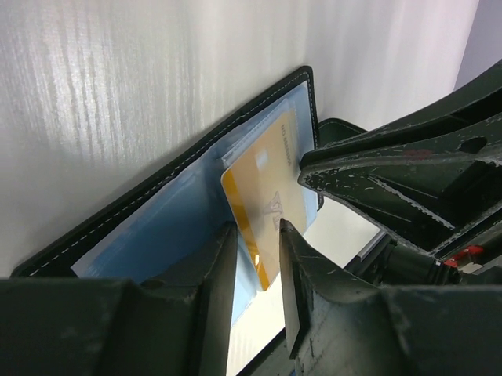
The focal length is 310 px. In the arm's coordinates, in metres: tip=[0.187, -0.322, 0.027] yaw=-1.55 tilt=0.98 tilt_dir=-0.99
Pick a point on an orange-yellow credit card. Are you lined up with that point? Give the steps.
Orange-yellow credit card: at (263, 192)
Going straight down, the gripper lands at: (253, 226)
Gap right in the picture ≈ 0.009 m
Gap up in the picture ≈ 0.015 m
Picture right, in the arm's axes = (cos(yaw), sin(yaw)) = (cos(-1.55), sin(-1.55)) = (0.021, -1.000)
Picture up, in the arm's axes = (-sin(yaw), cos(yaw)) = (1.000, 0.021)
Move = gap right * picture right + gap up * picture up = 0.009 * (0.021, -1.000) + 0.015 * (1.000, 0.021) = (0.015, -0.009) m
Target = tip + move = (0.187, -0.322) + (0.015, -0.009) = (0.202, -0.331) m
Length of the move = sqrt(0.015^2 + (-0.009)^2) = 0.017 m
Lined up (within 0.02 m)? 0.017 < 0.02, so yes
